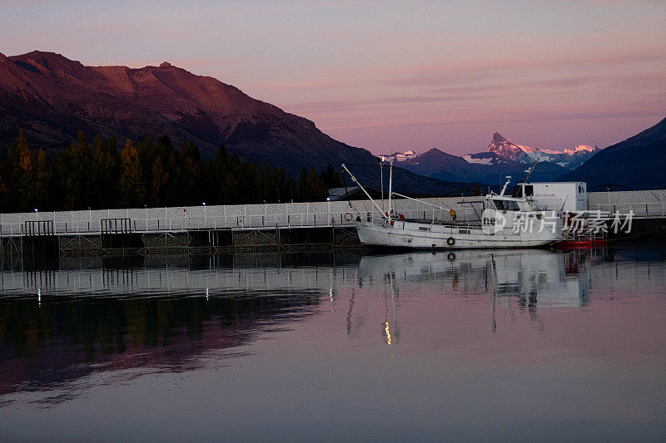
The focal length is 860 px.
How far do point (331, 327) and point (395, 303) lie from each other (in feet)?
25.1

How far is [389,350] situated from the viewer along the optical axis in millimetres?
26703

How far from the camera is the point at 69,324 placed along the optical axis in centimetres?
3612

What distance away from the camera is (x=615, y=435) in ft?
56.4

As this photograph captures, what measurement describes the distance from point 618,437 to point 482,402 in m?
3.59

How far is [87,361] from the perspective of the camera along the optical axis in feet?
87.8

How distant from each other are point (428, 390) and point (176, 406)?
243 inches

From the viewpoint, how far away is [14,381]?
23859 mm

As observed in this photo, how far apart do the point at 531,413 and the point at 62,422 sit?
1046cm

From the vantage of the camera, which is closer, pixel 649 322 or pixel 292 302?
pixel 649 322

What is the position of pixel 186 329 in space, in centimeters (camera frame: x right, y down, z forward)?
(-567, 418, 3300)

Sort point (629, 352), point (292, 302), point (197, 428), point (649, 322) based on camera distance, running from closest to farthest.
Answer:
point (197, 428) → point (629, 352) → point (649, 322) → point (292, 302)

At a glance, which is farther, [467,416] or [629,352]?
[629,352]

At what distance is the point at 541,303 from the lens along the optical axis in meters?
37.1

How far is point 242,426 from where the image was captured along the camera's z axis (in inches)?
732

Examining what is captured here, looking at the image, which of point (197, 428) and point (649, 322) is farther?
point (649, 322)

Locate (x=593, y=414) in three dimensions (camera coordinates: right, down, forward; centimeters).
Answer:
(568, 422, 1867)

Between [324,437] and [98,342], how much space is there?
15229 mm

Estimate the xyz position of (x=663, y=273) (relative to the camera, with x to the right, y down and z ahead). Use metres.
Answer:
(19.88, 3.15, 51.38)

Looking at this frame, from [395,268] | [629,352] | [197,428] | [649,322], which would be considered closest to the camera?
[197,428]

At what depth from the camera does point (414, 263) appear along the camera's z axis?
67625 millimetres

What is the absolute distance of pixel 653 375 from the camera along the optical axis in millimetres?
22047

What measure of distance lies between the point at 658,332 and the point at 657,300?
9585mm
